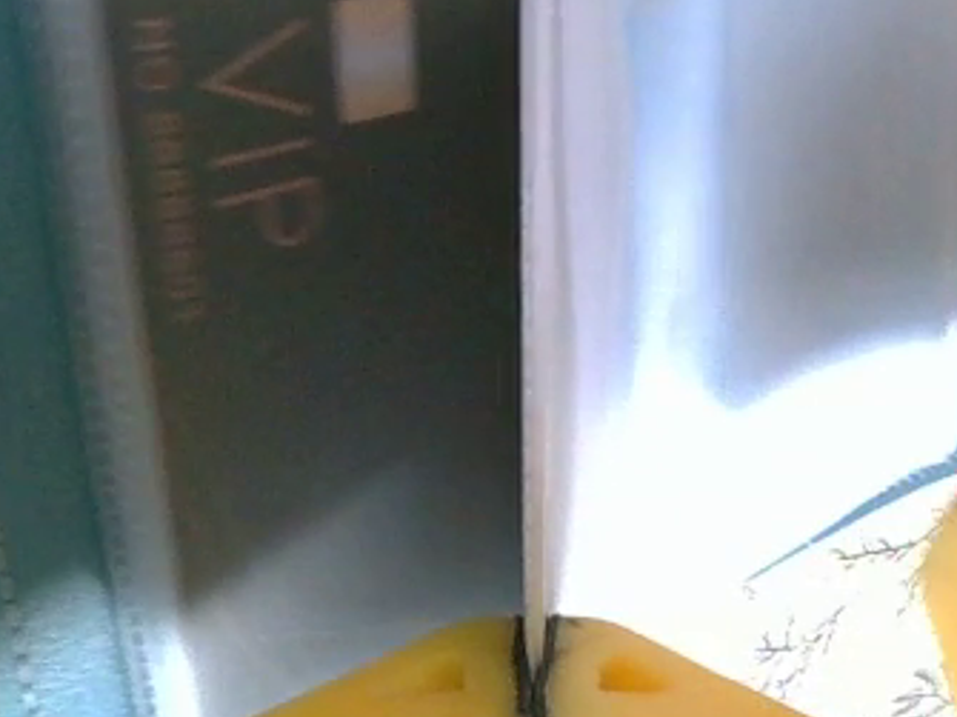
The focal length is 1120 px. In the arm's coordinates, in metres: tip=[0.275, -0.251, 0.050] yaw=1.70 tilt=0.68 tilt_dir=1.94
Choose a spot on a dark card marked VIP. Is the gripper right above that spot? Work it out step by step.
Dark card marked VIP: pixel (295, 295)
Spot straight below the gripper: (355, 541)
Gap right in the picture ~ -0.004 m
Gap up in the picture ~ 0.028 m
Picture right, in the arm's axes = (cos(yaw), sin(yaw)) = (cos(1.70), sin(1.70)) = (-0.129, 0.992)
Picture up, in the arm's axes = (-sin(yaw), cos(yaw)) = (-0.992, -0.129)
Move = gap right * picture right + gap up * picture up = -0.004 * (-0.129, 0.992) + 0.028 * (-0.992, -0.129) = (-0.027, -0.008) m
Target = tip + move = (0.275, -0.251) + (-0.027, -0.008) = (0.248, -0.259) m
Distance to move = sqrt((-0.027)**2 + (-0.008)**2) = 0.028 m
Lined up (within 0.02 m)? 0.028 >= 0.02, so no
